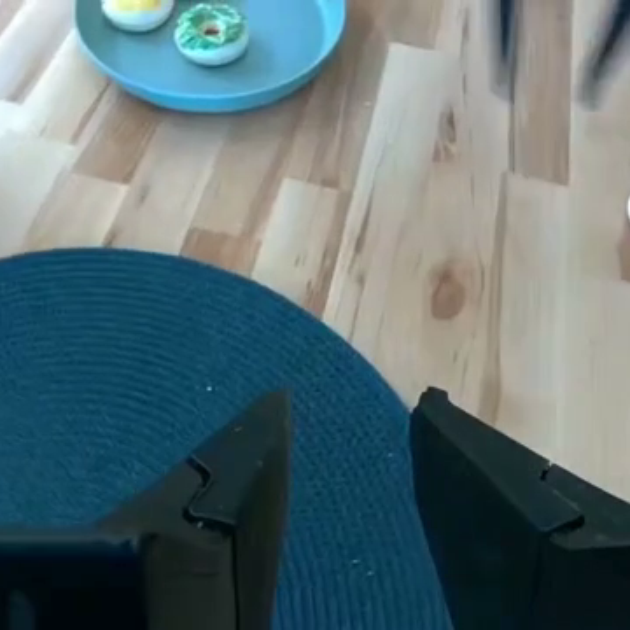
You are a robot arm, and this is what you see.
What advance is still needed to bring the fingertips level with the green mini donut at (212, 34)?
33.5 cm
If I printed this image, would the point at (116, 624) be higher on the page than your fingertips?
No
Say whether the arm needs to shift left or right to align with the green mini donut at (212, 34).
Left
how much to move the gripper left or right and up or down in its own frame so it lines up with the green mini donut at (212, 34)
7.8 cm left, 10.8 cm up
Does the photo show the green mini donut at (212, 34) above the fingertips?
Yes
